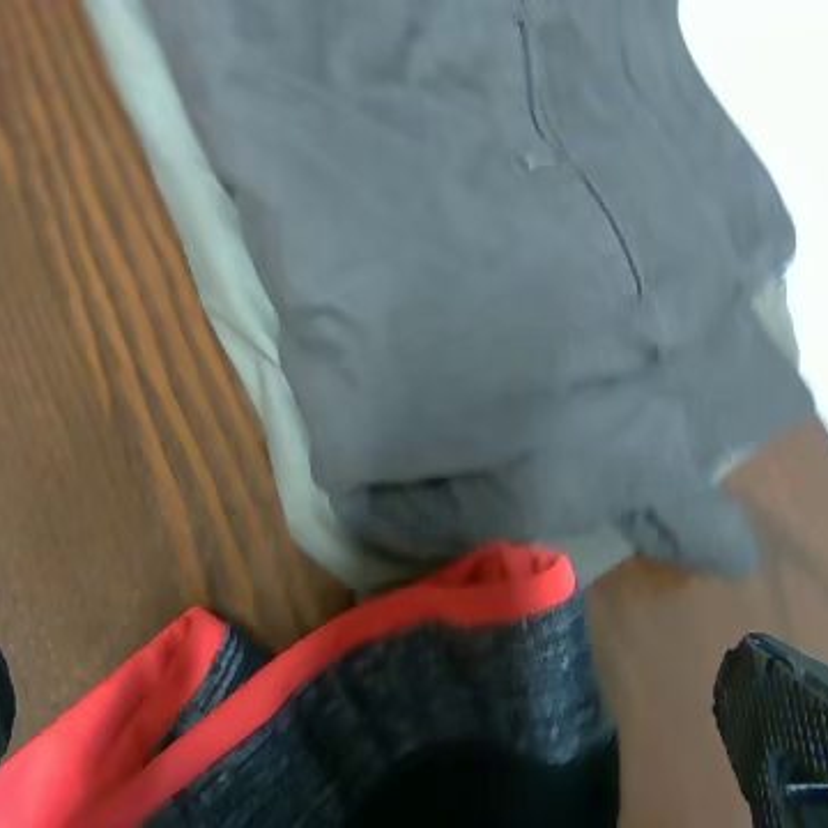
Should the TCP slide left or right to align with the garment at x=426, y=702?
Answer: right
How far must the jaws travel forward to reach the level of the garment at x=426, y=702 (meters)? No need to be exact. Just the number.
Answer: 0.07
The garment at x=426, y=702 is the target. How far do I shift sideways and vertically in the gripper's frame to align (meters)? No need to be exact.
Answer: right 0.02 and down 0.08
